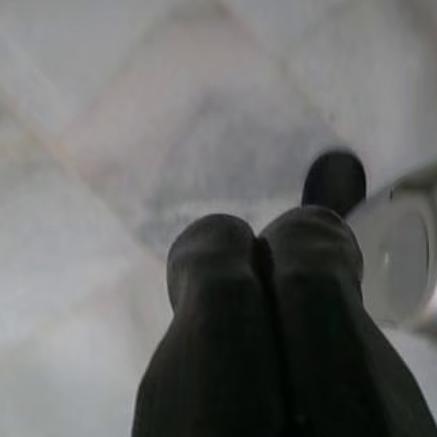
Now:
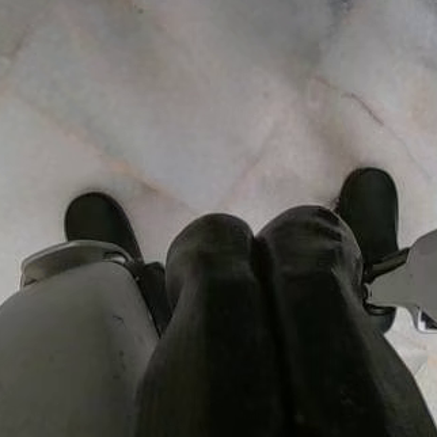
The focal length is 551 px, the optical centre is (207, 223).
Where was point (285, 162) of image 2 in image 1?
[366, 21]
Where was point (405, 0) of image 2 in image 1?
out of view
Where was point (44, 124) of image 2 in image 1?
out of view
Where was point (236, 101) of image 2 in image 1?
out of view
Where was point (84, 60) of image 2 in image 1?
out of view
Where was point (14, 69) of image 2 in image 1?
out of view
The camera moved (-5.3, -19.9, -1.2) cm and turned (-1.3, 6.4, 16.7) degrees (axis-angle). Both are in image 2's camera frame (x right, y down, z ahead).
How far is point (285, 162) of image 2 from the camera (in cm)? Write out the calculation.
Match in image 1: (366, 21)
Lens distortion: small
Without the rotation = (366, 21) rotated by (1.3, -6.4, -16.7) degrees = (238, -17)
Shift in y = -17 - 162 = -179 px
Pixels from centre = -17 - 223 = -240 px
Depth = (focal length * move down - pixels from centre * move ahead) / shift = (551 * (-19.9) - (-240) * (-1.2)) / (-179) = (-10964.9 - 288) / (-179) = -11252.9 / (-179) = 62.9 cm
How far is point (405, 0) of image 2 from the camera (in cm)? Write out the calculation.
Match in image 1: out of view, so can't triangulate
Depth by eye ≈ 61.8 cm
